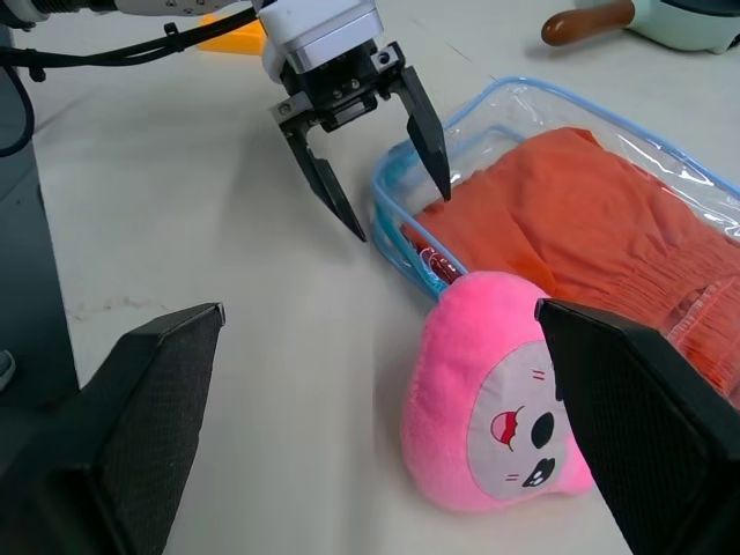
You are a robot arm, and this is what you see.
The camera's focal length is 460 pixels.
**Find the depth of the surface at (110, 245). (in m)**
0.272 m

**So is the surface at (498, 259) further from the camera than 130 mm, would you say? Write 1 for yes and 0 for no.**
1

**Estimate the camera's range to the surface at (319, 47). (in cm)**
19.5 cm

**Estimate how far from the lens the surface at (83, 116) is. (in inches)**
13.6 in

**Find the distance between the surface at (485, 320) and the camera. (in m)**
0.171 m

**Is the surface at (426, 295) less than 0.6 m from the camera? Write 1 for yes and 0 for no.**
1

